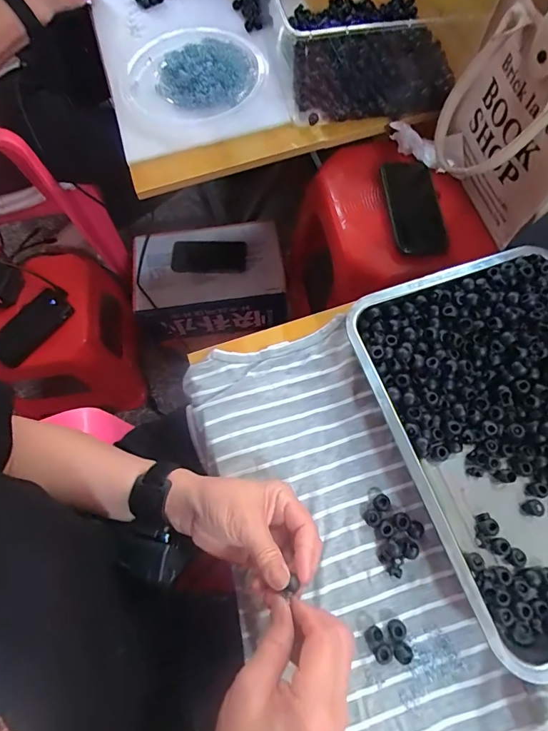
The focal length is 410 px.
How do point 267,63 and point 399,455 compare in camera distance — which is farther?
point 267,63

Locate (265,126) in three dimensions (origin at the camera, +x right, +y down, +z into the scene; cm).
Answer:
(-1.3, -37.9, 63.1)

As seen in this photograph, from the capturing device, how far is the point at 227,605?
1.366 ft

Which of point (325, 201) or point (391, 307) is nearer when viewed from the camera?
point (391, 307)

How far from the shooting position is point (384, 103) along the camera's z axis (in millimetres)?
594

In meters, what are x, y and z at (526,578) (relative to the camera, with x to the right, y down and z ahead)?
(0.220, 0.185, 0.361)

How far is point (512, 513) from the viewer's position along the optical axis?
1.284ft

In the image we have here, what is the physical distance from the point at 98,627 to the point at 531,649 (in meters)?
0.38

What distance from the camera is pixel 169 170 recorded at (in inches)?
22.85

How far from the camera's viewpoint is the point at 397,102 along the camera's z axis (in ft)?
2.00

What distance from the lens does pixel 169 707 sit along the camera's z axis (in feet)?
1.23

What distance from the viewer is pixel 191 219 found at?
45.33 inches

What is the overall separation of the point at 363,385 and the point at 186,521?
0.22 m

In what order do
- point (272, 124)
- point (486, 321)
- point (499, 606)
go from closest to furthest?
point (499, 606), point (486, 321), point (272, 124)

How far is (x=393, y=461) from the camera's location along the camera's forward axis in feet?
1.34

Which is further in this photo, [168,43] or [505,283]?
[168,43]

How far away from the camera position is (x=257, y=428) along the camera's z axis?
42.4 centimetres

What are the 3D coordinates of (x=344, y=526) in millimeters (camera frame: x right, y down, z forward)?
(67, 152, 390)

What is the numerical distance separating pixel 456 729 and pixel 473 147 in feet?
2.17

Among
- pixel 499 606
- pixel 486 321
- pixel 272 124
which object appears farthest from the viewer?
pixel 272 124

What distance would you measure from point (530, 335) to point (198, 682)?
0.46 m

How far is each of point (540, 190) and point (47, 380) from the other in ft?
2.79

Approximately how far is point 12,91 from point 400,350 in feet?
2.75
